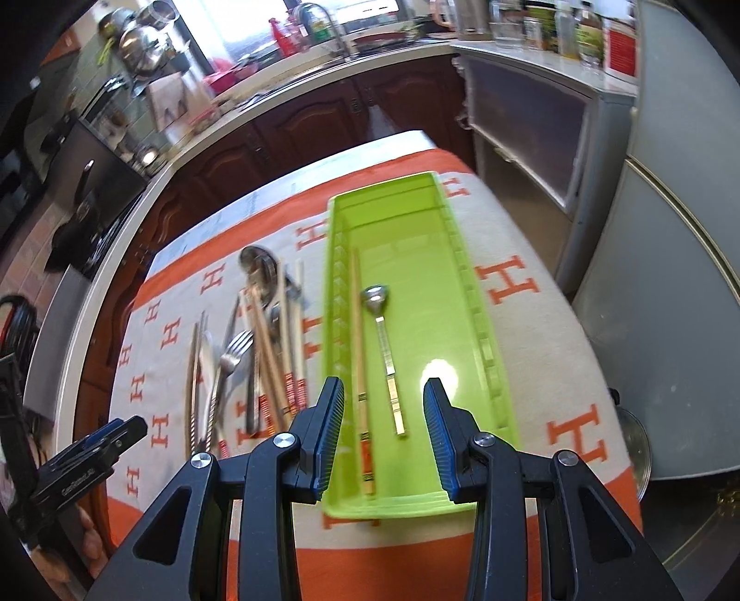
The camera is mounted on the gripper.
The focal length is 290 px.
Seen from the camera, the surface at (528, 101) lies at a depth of 0.466 m.
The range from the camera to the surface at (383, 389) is 0.221 m.
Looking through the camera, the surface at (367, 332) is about 0.251 m away.
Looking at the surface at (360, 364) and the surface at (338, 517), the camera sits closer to the surface at (338, 517).
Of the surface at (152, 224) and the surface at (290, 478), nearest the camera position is the surface at (290, 478).
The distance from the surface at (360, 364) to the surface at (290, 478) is 0.166 m.
